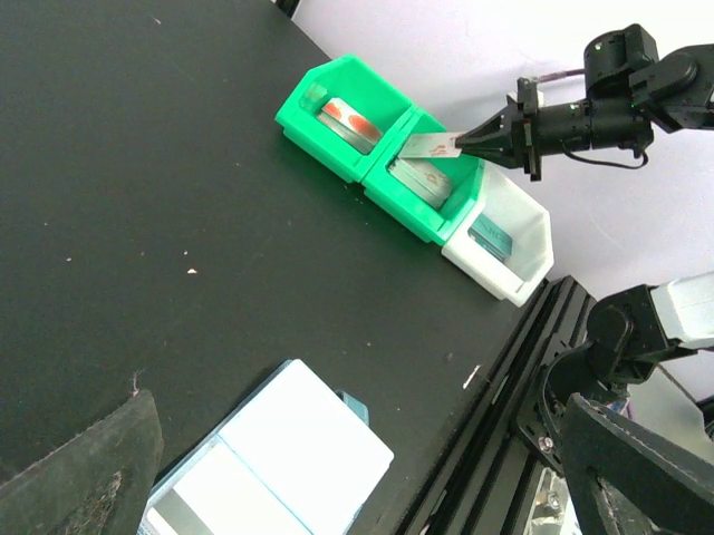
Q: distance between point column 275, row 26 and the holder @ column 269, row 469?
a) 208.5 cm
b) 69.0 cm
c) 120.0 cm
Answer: b)
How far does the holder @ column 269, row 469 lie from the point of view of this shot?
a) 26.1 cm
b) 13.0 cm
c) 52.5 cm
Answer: a)
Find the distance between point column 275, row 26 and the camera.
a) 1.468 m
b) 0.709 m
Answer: b)
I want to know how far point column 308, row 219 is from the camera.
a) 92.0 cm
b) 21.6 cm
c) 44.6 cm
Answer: c)
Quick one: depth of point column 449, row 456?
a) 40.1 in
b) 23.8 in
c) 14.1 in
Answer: c)
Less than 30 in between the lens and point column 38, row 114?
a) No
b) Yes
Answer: b)
